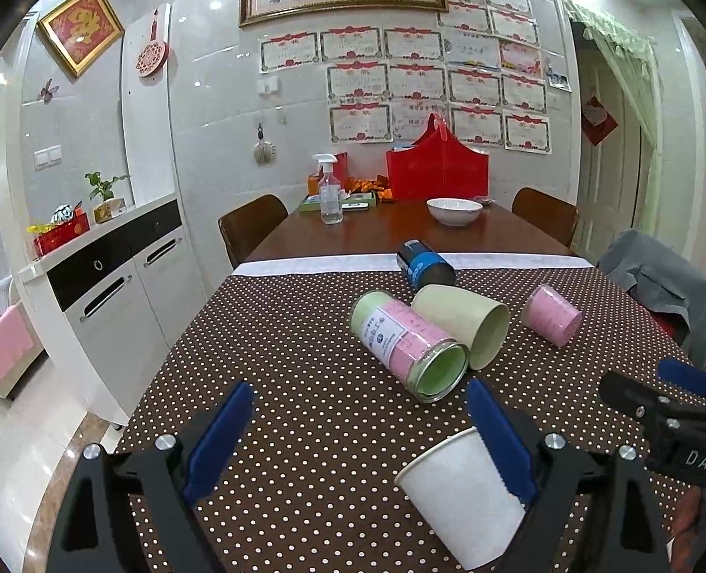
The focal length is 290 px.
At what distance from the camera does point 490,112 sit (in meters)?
1.097

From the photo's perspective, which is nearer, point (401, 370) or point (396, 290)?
point (401, 370)

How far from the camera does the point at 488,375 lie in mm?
294

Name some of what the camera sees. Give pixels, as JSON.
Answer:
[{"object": "white paper cup", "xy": [465, 501]}]

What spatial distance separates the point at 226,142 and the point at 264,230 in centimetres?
65.3

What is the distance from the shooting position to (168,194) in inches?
51.49

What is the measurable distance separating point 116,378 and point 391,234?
3.770ft

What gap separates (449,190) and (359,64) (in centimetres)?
71.5

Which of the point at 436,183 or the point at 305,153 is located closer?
the point at 436,183

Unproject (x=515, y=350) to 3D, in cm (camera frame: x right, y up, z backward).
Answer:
(20.6, -8.0, -32.4)

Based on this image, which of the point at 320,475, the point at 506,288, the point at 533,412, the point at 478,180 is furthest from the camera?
the point at 478,180

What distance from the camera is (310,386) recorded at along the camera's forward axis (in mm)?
305

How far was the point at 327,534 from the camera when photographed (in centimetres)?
15.9

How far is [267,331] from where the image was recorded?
1.326 ft

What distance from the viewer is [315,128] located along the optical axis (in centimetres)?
119.2

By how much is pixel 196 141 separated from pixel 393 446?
5.147ft

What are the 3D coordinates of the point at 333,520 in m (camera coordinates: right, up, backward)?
(-0.016, -0.179, -0.170)

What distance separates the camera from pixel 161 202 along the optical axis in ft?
3.900
